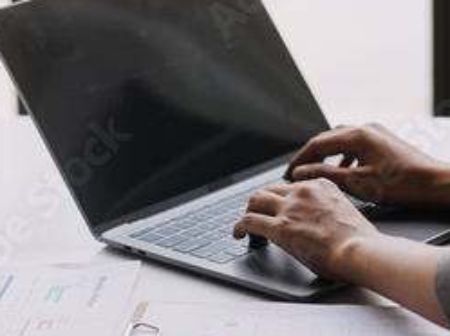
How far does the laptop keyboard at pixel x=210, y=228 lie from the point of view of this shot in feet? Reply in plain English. The estimated depth of the laptop keyboard at pixel x=210, y=228 from the camera is 5.1 ft.
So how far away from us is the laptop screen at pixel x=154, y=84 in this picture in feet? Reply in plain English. The z-distance from the camera to the laptop screen at pixel x=154, y=84 is 5.5 ft.
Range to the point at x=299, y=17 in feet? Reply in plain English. Seen from the camera, the point at x=299, y=17 lies at a depth of 8.7 ft.
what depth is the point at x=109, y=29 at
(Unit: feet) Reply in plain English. The distance from the camera to the point at x=109, y=29 is 5.4 ft.
